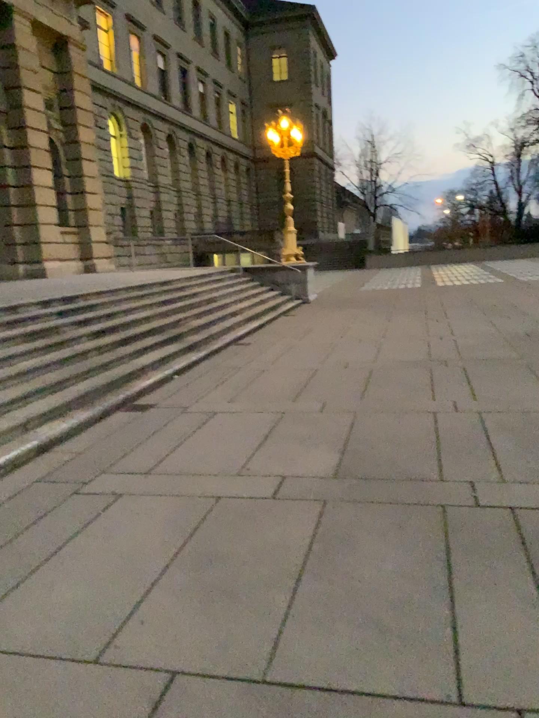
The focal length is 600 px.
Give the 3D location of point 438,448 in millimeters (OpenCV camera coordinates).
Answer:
(1342, 773, 4723)

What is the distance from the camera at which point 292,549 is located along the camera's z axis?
131 inches

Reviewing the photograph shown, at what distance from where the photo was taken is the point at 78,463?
16.1 ft

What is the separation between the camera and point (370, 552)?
3.25 m

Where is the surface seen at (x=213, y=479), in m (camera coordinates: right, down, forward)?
(-0.41, 0.96, 4.44)

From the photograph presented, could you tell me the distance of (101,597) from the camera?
9.81 feet

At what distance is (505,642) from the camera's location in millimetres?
2465

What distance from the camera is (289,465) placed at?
463 centimetres

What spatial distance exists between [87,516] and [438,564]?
2254 millimetres

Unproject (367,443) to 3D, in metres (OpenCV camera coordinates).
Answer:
(0.83, 0.77, 4.99)

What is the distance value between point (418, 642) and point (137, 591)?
139 cm

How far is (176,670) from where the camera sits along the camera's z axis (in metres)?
2.43

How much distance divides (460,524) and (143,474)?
237cm

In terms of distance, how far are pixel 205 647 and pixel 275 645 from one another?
301mm

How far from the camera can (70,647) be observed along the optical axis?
2.61m

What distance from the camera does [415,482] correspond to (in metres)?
4.12
